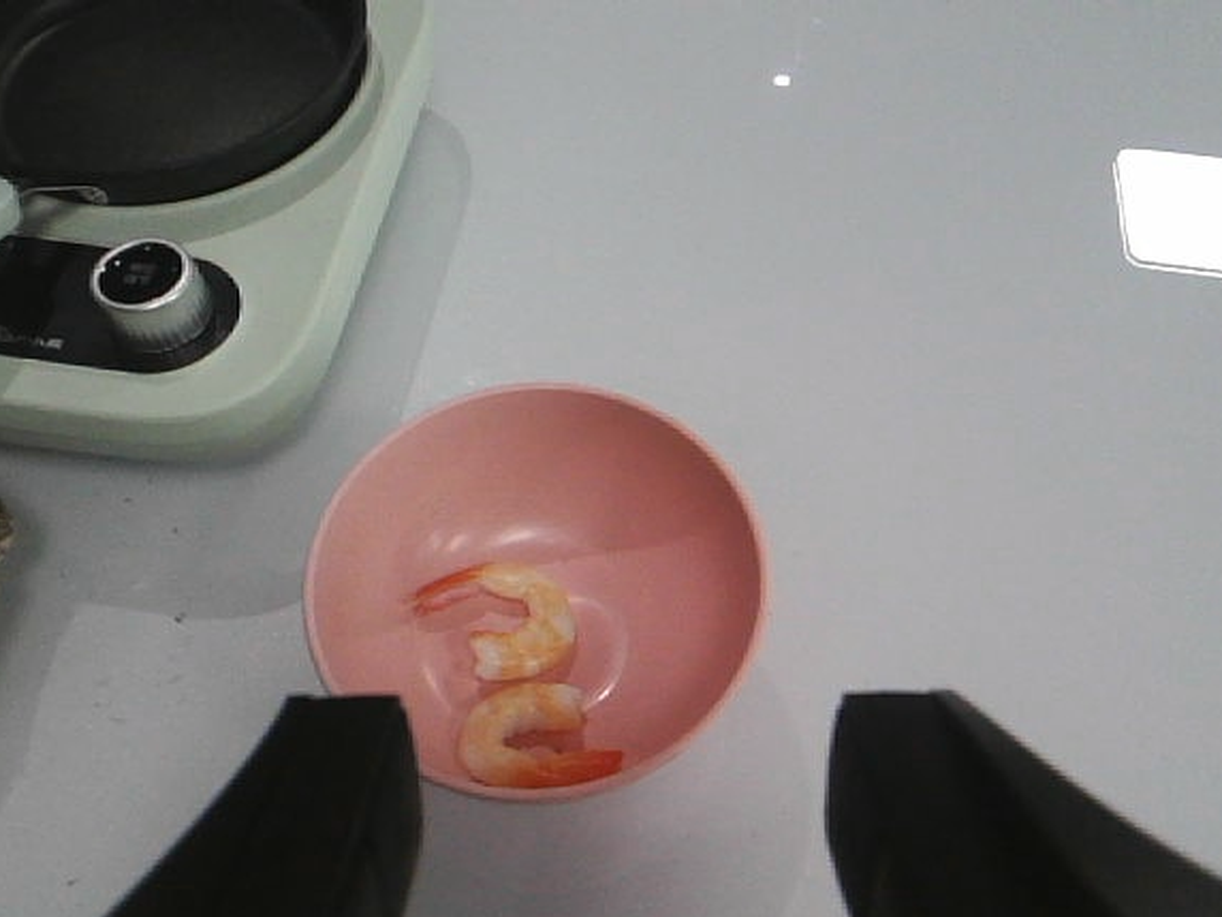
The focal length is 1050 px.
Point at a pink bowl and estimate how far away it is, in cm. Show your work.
Pixel: (565, 479)
Edges: (383, 445), (696, 730)
Size in pixels = sqrt((696 - 383)^2 + (730 - 445)^2) = 423 px
Physical size: about 13.0 cm
Distance from the camera = focal length * physical size / size in pixels = 1050 * 13.0 / 423 = 32.3 cm
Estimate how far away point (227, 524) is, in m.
0.382
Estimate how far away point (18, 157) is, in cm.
39.3
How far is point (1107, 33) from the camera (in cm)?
53.5
